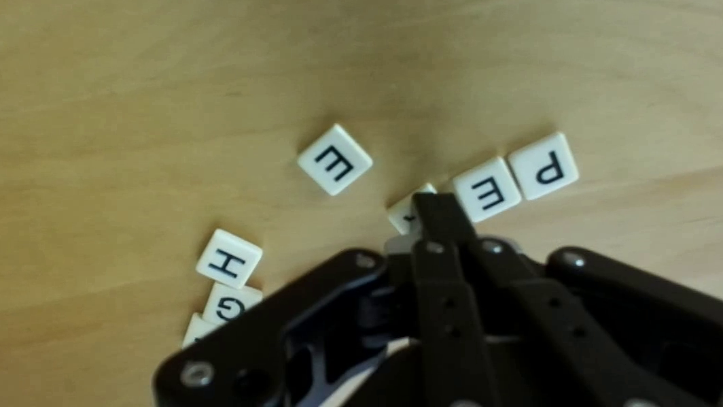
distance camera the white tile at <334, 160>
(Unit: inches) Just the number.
6.5

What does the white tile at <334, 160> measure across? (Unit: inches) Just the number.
0.8

